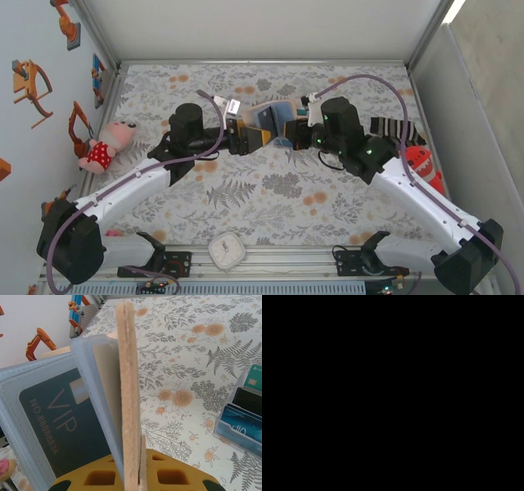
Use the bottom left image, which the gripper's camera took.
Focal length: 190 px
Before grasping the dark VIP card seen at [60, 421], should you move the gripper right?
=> No.
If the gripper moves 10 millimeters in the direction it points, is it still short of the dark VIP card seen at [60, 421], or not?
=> Yes.
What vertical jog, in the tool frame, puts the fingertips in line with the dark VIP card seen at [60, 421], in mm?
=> up by 8
